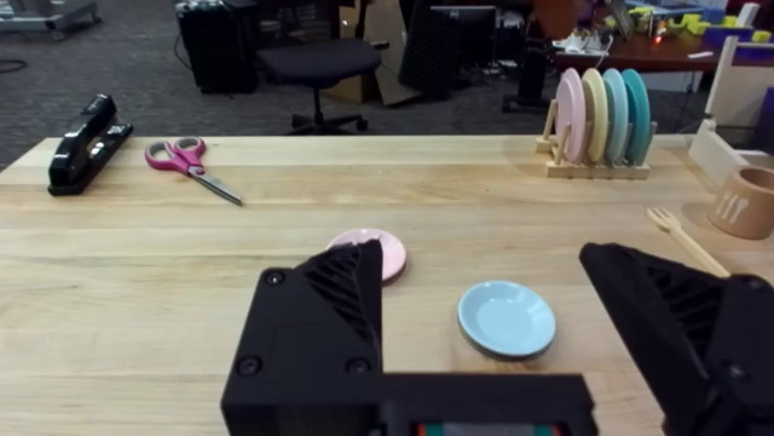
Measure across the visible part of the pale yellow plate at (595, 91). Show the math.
Actual span ~ 10.6 cm
Edge pixels: (593, 69), (599, 159)
Apparent span = sqrt((599 - 593)**2 + (159 - 69)**2) = 90 px
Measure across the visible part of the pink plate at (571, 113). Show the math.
Actual span ~ 10.7 cm
Edge pixels: (569, 159), (572, 69)
Apparent span = sqrt((572 - 569)**2 + (159 - 69)**2) = 90 px
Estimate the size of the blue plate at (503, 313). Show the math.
Actual span ~ 7.9 cm
Edge pixels: (458, 319), (554, 319)
Apparent span = 554 - 458 = 96 px
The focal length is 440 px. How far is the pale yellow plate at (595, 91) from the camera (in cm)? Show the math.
Distance from the camera = focal length * actual span / apparent span = 440 * 10.6 / 90 = 51.8 cm
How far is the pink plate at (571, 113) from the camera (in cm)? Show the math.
Distance from the camera = focal length * actual span / apparent span = 440 * 10.7 / 90 = 52.3 cm
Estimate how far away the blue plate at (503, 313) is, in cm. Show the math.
Distance from the camera = focal length * actual span / apparent span = 440 * 7.9 / 96 = 36.2 cm
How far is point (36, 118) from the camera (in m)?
2.70
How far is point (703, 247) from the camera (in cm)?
45.3
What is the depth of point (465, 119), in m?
2.72
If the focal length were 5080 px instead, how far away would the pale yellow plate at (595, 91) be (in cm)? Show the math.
Distance from the camera = focal length * actual span / apparent span = 5080 * 10.6 / 90 = 598.3 cm
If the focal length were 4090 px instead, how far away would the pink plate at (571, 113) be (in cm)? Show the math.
Distance from the camera = focal length * actual span / apparent span = 4090 * 10.7 / 90 = 486.3 cm
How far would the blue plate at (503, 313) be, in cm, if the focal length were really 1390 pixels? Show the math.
Distance from the camera = focal length * actual span / apparent span = 1390 * 7.9 / 96 = 114.4 cm
